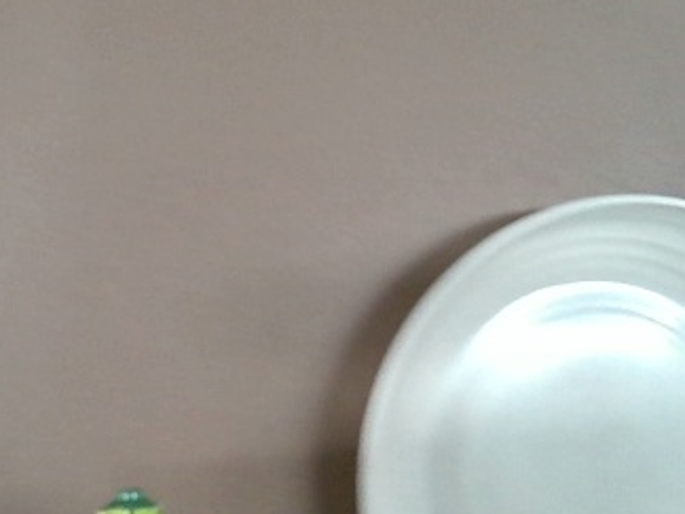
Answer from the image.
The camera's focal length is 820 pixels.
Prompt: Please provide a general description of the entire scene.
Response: A pale, round dish with a raised rim rests on a plain brownish surface and is partly cut off by the frame. A small green and yellow object is only just visible at the bottom edge. The rest of the surface is bare, and the image is somewhat blurry.

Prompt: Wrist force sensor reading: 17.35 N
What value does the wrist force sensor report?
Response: 17.35 N

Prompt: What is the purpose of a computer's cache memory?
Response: Cache memory stores frequently used data so that the processor can access it more quickly.

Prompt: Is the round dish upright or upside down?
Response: It appears to be upright.

Prompt: Depth reading at the beige plate at (628, 460)?
Response: 31.7 centimeters

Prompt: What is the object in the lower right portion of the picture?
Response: It is a pale, round plate or shallow bowl.

